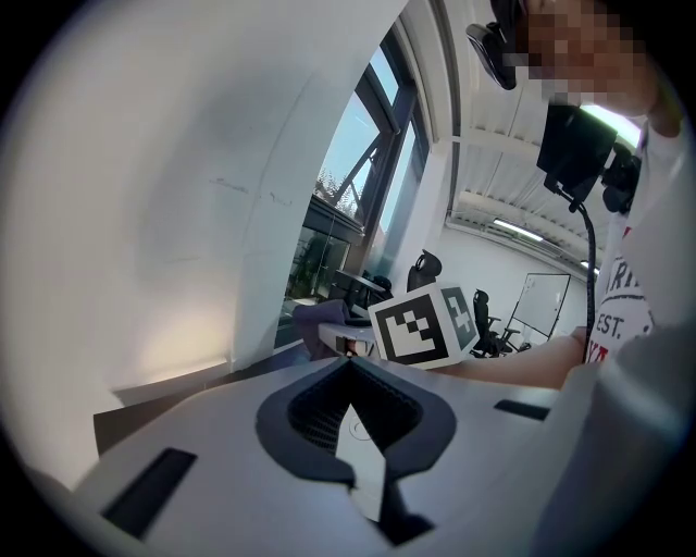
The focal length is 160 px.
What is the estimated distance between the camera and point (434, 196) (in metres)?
1.709

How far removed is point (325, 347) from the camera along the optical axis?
233 millimetres

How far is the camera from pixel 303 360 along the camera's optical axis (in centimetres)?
30.8

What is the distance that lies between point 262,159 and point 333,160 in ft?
2.403

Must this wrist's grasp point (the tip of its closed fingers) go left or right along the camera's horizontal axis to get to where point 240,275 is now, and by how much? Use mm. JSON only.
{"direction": "left", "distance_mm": 165}

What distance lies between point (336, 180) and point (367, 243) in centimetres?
44.8

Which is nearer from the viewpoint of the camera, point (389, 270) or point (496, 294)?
point (389, 270)

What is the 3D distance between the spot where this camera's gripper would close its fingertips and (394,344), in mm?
40

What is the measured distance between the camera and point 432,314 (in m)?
0.120

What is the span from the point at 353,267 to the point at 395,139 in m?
0.993

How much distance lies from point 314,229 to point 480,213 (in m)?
4.365

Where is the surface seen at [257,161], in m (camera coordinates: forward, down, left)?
(0.171, -0.150, 0.119)

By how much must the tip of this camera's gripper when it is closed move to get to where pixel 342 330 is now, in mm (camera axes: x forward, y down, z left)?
(98, 16, 17)

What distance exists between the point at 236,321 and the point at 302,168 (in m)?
0.269

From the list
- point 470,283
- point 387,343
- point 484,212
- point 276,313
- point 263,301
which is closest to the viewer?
point 387,343

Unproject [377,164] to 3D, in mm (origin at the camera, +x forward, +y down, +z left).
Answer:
(1009, -784, -203)

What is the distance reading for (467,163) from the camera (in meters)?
2.071

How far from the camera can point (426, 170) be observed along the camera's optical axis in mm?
1662

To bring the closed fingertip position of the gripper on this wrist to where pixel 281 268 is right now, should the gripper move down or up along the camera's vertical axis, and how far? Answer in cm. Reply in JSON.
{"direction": "up", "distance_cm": 6.9}

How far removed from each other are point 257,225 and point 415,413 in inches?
10.09

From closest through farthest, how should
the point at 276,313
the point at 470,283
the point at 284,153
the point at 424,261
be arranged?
the point at 284,153 → the point at 276,313 → the point at 424,261 → the point at 470,283

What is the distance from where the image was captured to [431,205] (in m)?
1.728

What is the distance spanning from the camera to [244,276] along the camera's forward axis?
8.63 inches

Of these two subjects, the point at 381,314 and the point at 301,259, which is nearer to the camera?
the point at 381,314

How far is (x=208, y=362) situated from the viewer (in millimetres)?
198

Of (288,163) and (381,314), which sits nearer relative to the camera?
(381,314)

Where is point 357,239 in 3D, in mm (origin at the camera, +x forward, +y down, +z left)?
(1040, -239, -54)
